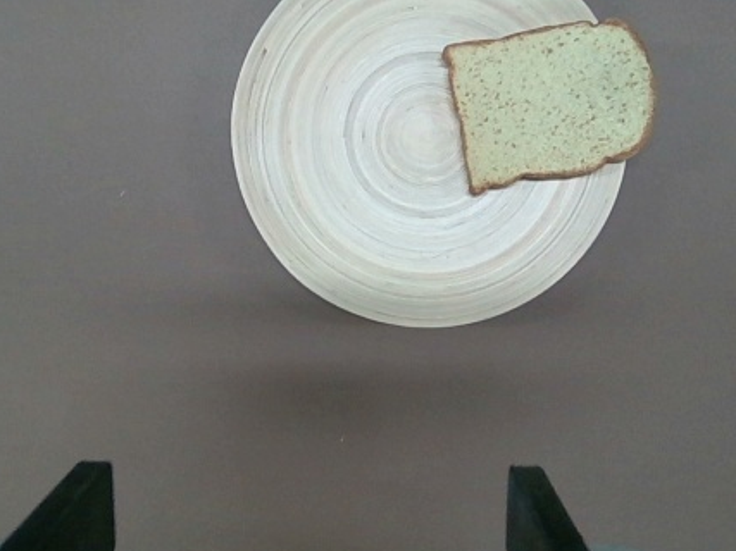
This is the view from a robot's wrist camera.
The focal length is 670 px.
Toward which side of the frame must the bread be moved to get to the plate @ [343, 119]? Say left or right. left
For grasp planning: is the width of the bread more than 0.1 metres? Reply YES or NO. YES
